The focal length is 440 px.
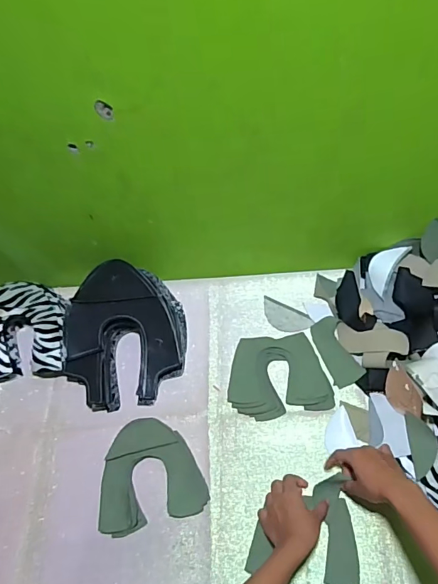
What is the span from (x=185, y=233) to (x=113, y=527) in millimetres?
492

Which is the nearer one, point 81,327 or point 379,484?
point 379,484

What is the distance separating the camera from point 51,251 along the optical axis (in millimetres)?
870

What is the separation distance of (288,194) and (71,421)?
1.713 feet

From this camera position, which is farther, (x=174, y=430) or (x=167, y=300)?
(x=167, y=300)

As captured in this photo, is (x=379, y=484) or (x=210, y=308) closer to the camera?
(x=379, y=484)

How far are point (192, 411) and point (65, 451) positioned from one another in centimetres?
21.7

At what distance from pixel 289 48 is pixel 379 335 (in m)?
0.42

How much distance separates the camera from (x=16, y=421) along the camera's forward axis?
30.45 inches

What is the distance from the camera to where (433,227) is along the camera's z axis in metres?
0.73

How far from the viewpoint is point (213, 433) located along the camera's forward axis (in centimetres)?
69.1

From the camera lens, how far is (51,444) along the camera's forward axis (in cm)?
74.3

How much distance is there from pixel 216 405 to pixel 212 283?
0.820 ft

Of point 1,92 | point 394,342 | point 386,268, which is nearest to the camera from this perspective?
point 1,92

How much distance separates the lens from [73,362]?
77.2 centimetres

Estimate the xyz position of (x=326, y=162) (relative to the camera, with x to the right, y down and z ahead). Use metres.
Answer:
(0.162, -0.176, 0.664)

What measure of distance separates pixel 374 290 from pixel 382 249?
0.08 meters

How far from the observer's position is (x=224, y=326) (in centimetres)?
80.8

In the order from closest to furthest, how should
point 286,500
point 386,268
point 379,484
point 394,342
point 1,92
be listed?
point 379,484, point 286,500, point 1,92, point 394,342, point 386,268

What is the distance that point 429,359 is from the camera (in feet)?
2.12

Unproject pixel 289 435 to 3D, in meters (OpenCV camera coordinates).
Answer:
(0.118, 0.239, 0.671)

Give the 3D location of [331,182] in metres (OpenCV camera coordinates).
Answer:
(0.177, -0.156, 0.693)

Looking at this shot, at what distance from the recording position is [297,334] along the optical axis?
0.74m
